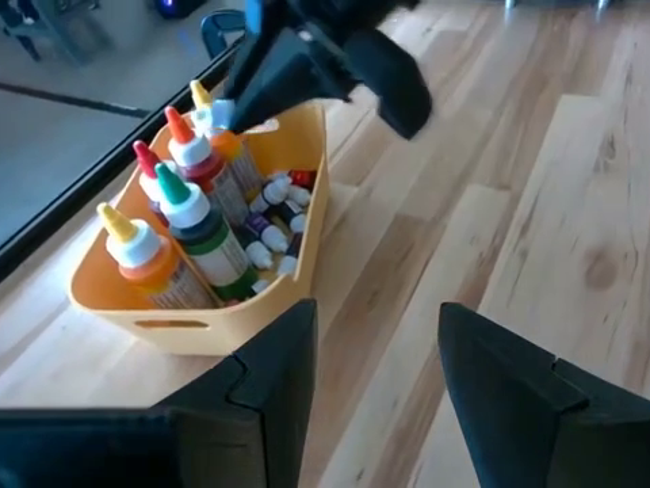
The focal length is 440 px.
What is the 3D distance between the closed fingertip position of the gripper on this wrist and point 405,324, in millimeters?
196

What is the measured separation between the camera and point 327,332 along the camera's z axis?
30.7 centimetres

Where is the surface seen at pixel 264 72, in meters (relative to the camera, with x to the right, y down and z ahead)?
(-0.037, -0.106, 0.276)

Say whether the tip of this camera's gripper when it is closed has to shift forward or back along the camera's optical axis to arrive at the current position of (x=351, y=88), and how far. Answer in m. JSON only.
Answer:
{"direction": "forward", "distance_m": 0.158}

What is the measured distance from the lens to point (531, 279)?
296 mm

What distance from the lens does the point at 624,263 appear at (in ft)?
0.94

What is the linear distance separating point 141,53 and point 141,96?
0.64 meters

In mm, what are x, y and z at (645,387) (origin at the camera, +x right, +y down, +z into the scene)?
(181, 81, 236)

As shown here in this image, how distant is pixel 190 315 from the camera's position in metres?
0.24

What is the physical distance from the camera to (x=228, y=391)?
0.209 feet

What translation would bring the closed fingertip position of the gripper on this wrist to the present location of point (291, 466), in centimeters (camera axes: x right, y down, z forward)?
(-2.1, 2.0, -3.0)

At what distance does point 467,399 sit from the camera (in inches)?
3.45

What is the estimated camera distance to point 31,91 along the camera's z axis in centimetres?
305.3

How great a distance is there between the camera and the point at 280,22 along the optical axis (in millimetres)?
277

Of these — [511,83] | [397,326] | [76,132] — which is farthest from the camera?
[76,132]

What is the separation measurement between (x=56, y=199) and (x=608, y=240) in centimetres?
51.3

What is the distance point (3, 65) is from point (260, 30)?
4.17 meters

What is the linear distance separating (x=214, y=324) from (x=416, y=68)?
17.7 centimetres

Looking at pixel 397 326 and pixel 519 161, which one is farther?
pixel 519 161

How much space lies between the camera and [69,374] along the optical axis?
1.093 feet

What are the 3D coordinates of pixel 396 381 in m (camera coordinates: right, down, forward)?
(0.045, 0.087, 0.273)

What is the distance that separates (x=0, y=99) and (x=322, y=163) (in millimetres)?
3619

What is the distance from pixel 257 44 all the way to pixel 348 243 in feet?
0.52

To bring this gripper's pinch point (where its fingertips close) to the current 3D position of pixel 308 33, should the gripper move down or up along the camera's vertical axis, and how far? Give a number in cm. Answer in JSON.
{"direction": "up", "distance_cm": 14.5}

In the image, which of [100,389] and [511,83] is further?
[511,83]

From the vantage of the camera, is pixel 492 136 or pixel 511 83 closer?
pixel 492 136

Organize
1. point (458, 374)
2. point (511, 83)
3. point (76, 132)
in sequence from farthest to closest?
point (76, 132), point (511, 83), point (458, 374)
